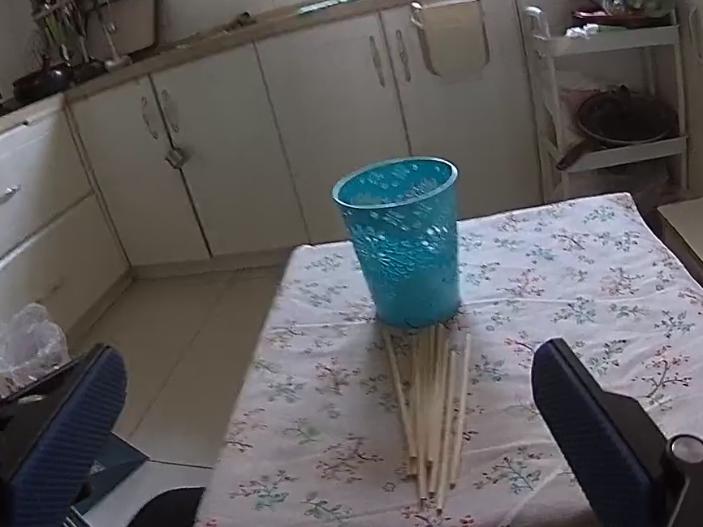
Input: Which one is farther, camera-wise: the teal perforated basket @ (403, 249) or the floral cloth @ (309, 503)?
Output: the teal perforated basket
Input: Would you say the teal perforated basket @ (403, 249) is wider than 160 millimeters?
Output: no
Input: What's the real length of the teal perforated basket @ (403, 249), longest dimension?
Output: 192 millimeters
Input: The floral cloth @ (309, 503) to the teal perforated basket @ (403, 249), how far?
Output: 256 millimeters
